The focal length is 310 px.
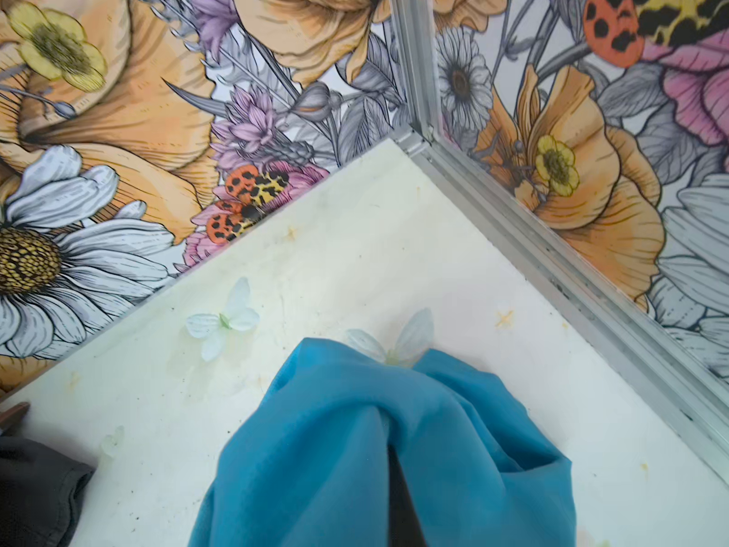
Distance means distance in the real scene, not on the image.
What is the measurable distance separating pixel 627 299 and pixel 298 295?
0.380 meters

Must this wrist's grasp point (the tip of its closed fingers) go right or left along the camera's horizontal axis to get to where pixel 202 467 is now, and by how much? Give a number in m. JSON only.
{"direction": "left", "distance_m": 0.179}

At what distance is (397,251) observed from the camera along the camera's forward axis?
383 mm

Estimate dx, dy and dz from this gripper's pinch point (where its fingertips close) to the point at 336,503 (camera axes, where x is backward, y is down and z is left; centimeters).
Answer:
(2.3, -0.5, 0.9)

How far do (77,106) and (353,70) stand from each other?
307 mm

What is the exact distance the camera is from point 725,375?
0.260 m

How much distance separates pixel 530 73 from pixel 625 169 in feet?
0.401

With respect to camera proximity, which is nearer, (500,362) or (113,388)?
(500,362)

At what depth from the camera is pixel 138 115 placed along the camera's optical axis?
0.354m

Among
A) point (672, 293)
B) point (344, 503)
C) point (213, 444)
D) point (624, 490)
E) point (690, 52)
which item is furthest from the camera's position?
point (213, 444)

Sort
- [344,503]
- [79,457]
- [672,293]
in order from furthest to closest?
[79,457] > [672,293] > [344,503]

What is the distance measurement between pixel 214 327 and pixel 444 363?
0.309m

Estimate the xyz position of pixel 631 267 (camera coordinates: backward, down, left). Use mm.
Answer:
(-298, -5, -270)

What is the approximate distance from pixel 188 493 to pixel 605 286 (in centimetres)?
50.3

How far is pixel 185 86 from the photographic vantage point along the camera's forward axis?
357mm

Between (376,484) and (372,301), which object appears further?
(372,301)

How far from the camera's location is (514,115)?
0.343m

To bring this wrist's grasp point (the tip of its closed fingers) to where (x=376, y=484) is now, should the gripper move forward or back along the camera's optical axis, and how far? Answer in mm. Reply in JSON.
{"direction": "back", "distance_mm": 18}

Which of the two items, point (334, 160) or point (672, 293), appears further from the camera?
point (334, 160)

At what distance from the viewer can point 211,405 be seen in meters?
0.365

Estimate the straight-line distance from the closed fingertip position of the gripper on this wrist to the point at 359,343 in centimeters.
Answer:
25.2

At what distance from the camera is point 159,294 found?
50.2 cm

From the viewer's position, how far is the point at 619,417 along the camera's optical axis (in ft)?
0.790

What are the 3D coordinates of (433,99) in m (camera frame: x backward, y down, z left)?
(-0.469, -0.243, -0.105)

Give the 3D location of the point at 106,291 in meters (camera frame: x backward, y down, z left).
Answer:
(-0.473, 0.026, 0.386)

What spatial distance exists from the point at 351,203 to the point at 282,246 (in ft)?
0.376

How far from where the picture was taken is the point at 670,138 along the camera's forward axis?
213mm
